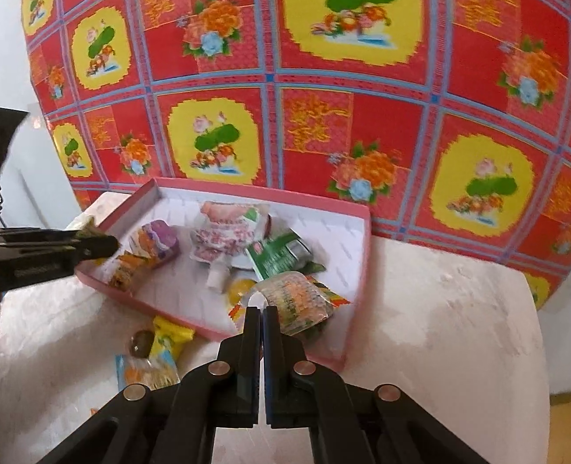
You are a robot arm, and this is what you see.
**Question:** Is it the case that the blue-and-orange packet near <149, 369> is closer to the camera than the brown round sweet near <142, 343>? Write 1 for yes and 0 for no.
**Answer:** 1

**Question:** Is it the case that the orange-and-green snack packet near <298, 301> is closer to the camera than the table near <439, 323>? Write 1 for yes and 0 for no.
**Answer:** 1

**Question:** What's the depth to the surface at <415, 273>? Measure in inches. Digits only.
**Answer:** 9.6

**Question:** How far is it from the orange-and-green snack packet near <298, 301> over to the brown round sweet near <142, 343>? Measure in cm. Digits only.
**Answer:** 12.4

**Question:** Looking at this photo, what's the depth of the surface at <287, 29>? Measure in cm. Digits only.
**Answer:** 18.4

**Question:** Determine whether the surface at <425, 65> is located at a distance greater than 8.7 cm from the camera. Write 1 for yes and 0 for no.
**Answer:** 1

